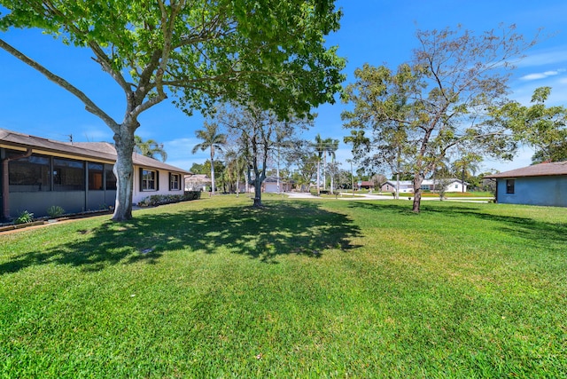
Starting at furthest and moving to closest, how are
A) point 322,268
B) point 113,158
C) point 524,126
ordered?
point 113,158, point 524,126, point 322,268

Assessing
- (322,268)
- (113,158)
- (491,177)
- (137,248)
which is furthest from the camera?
(491,177)

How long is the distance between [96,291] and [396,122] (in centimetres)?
1439

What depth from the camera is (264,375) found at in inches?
75.7

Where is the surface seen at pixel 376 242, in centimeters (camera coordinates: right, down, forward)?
(250, 142, 615)

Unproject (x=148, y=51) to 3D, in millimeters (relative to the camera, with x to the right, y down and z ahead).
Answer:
(-4248, -4317, 7230)

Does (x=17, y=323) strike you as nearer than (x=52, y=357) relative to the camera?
No

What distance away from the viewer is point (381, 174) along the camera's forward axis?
603 inches

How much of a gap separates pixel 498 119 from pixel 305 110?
9246mm

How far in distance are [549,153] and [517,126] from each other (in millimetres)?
1502

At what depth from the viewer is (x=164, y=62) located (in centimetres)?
593

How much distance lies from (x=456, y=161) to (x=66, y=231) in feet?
48.2

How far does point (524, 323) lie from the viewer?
259 centimetres

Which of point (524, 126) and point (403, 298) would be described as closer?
point (403, 298)

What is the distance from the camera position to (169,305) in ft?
9.46

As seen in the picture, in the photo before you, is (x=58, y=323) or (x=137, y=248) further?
(x=137, y=248)

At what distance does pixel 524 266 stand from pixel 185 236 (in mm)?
7555

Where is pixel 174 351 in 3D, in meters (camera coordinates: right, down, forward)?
(-1.02, 1.51, 2.15)

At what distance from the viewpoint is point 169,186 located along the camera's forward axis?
19.9 metres

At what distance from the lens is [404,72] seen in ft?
39.7

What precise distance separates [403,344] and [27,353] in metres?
3.51

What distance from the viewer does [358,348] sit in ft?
7.30

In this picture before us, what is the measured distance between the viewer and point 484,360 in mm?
2088
